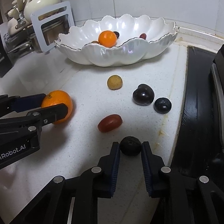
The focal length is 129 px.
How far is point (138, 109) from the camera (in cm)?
17.0
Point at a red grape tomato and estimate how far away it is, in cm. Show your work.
Position in the image: (110, 122)
Endpoints: (98, 128), (121, 117)
Size in the image = √((121 - 98)² + (128 - 117)²) = 25 px
Actual size ≈ 3.0 cm
Distance from the camera = focal length × actual size / size in the image = 129 × 3.0 / 25 = 15.5 cm
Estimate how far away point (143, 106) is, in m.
0.172
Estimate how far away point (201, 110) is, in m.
0.157
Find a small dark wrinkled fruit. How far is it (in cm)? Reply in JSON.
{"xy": [130, 146], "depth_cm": 12.3}
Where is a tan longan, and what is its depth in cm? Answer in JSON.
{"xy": [114, 82], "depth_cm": 18.5}
